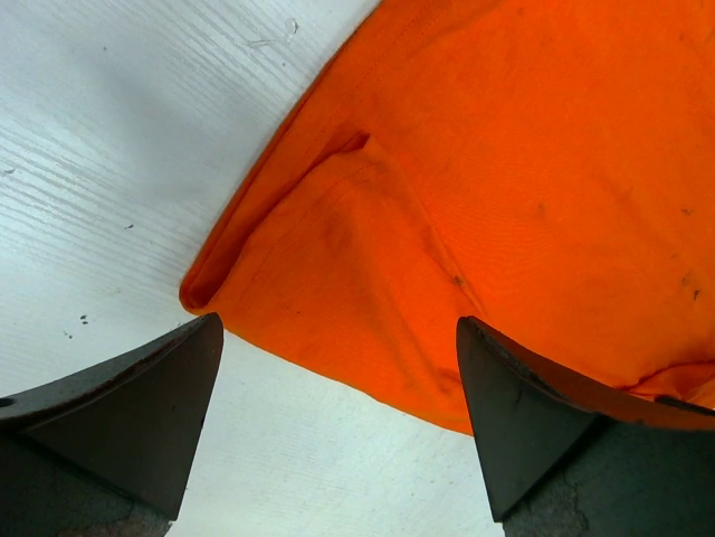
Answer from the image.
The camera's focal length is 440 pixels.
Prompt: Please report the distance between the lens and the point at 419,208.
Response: Roughly 9.3 in.

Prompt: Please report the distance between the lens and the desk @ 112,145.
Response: Roughly 6.9 in.

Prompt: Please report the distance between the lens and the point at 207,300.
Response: Roughly 8.4 in.

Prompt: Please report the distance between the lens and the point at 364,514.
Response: Roughly 14.1 in.

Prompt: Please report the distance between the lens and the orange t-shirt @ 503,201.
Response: Roughly 10.4 in.

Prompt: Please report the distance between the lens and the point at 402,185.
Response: Roughly 9.0 in.

